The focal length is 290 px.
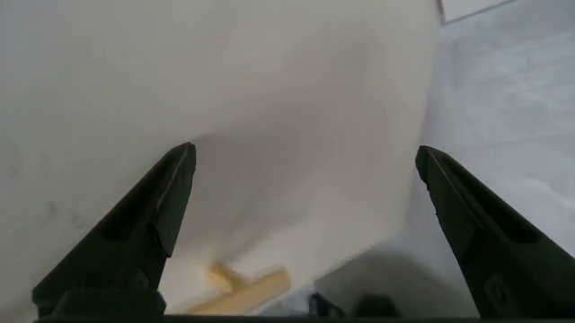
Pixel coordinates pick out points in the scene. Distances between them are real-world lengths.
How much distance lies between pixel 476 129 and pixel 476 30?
0.670ft

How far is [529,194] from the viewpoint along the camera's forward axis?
20.78 inches

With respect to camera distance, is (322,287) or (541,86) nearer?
(541,86)

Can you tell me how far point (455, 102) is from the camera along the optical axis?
609mm

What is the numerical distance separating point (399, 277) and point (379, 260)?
52 mm

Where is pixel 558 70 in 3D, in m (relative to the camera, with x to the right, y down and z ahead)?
(0.480, -0.159, 0.527)

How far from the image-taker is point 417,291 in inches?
24.23

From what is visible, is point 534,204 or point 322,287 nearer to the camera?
point 534,204

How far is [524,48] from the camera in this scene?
21.88 inches

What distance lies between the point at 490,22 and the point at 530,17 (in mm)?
60

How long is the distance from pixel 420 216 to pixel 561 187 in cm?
23.2

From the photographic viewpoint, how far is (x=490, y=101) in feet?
1.887

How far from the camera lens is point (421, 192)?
2.050 ft

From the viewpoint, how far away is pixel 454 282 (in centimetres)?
57.9

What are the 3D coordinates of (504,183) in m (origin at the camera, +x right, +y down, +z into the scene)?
(0.400, 0.044, 0.546)

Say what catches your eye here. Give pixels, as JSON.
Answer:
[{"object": "handle", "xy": [247, 289]}]

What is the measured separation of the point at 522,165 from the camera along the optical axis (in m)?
0.538
